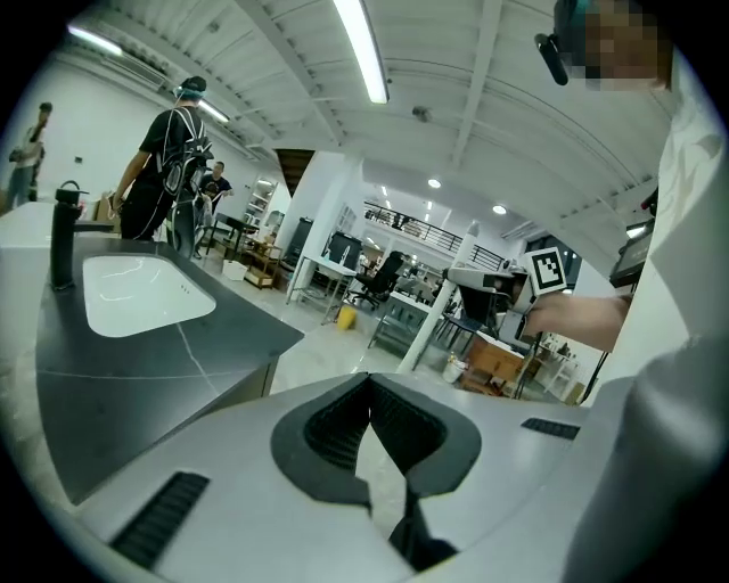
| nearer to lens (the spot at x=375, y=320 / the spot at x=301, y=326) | The spot at x=301, y=326. |
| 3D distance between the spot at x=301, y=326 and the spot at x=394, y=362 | 4.0 ft. |
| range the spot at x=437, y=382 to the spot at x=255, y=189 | 19.4 ft. |
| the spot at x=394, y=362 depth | 6.6 ft. |
